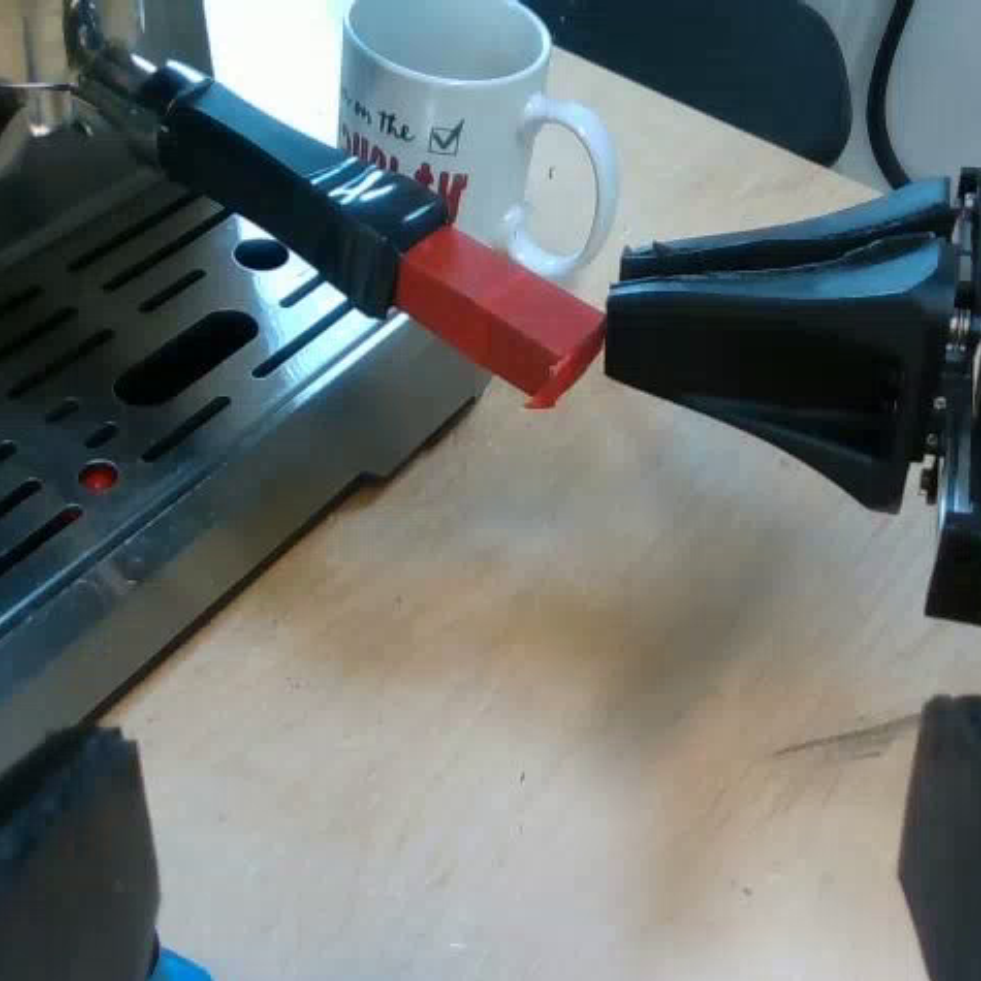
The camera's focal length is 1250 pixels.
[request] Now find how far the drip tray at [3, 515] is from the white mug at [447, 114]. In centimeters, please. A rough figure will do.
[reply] 23cm
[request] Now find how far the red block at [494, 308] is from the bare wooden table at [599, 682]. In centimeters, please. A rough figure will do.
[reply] 17cm
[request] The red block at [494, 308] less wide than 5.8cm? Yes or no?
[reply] yes
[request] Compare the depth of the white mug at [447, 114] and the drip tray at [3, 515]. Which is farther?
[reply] the white mug
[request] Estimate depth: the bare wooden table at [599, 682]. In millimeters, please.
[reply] 406mm
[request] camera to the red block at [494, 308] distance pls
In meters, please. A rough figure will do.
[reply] 0.27m
